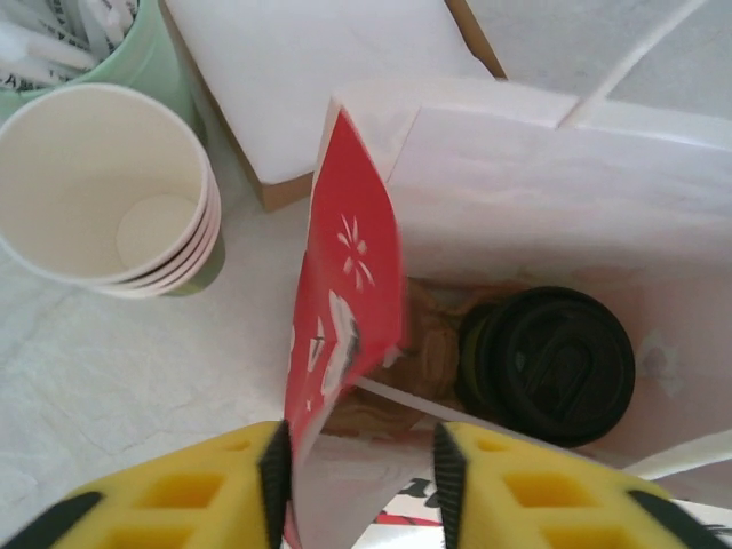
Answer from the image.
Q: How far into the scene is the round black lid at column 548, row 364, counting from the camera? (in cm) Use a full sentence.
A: Relative to the camera, the round black lid at column 548, row 364 sits at a depth of 24.0 cm.
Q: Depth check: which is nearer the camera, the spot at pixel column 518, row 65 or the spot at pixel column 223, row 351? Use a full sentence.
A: Comparing the spot at pixel column 518, row 65 with the spot at pixel column 223, row 351, the nearer to the camera is the spot at pixel column 223, row 351.
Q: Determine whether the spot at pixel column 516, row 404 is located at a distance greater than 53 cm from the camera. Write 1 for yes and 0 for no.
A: 0
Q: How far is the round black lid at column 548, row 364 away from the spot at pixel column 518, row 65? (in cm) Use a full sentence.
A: A straight line from the round black lid at column 548, row 364 to the spot at pixel column 518, row 65 would be 29.9 cm long.
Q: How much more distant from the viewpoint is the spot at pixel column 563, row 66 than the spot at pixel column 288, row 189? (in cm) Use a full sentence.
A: Relative to the spot at pixel column 288, row 189, the spot at pixel column 563, row 66 is further back by 8.8 cm.
